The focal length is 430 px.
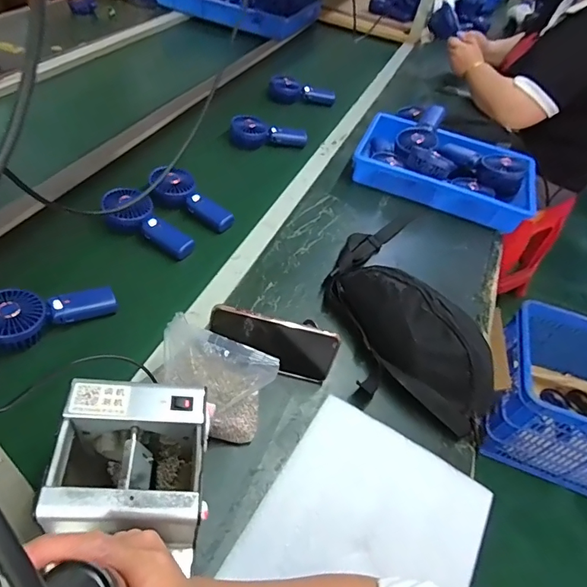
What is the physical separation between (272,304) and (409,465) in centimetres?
29.6

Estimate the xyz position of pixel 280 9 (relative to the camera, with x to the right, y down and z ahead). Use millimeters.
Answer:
(-58, -937, 1499)

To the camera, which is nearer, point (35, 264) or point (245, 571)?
point (245, 571)

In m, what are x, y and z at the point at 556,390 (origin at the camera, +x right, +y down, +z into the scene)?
(0.843, 0.323, 1.518)

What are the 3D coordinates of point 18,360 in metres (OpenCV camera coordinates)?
(-0.365, 0.089, 0.521)

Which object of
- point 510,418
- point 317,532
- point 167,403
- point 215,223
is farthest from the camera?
point 510,418

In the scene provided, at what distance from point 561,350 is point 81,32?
188.4 centimetres

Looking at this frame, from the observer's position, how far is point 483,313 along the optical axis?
0.763 m

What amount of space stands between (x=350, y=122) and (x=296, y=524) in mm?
966

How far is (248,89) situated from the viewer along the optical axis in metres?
1.152

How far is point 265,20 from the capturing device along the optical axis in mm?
1420

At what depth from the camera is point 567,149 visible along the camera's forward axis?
1406mm

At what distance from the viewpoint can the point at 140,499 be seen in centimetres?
31.4

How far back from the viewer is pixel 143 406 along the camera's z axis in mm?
363

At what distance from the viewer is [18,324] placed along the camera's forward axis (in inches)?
20.63

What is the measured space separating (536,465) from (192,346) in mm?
1228

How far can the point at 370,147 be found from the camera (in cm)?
103.9

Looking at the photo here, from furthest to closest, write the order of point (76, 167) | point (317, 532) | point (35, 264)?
1. point (76, 167)
2. point (35, 264)
3. point (317, 532)

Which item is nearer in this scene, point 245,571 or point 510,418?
point 245,571

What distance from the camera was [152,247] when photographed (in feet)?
2.342

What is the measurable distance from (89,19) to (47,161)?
475 mm

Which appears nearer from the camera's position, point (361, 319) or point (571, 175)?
point (361, 319)

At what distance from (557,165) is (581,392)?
28.18 inches
